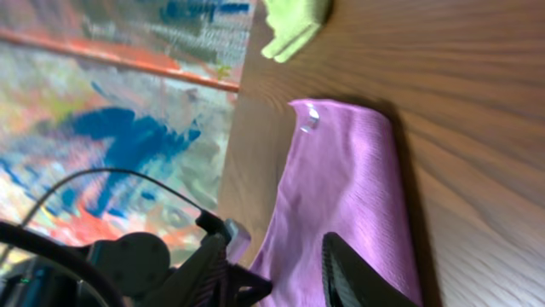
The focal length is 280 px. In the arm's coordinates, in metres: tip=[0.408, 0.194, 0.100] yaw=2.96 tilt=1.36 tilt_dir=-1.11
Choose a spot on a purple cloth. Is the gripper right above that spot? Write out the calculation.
Purple cloth: at (339, 197)
Spot straight below the gripper: (492, 264)
Error right in the image ≈ -0.109 m
Error up in the image ≈ 0.064 m
Image right, in the arm's axes = (cos(yaw), sin(yaw)) = (cos(2.96), sin(2.96)) = (-0.984, 0.181)
Image up, in the arm's axes = (-sin(yaw), cos(yaw)) = (-0.181, -0.984)
Move = error right × image right + error up × image up = -0.109 × (-0.984, 0.181) + 0.064 × (-0.181, -0.984) = (0.096, -0.083) m
Goal = tip + move = (0.408, 0.194) + (0.096, -0.083) = (0.504, 0.111) m
Distance to move = √(0.096² + (-0.083)²) = 0.127 m
Lined up (within 0.02 m)? 0.127 ≥ 0.02, so no
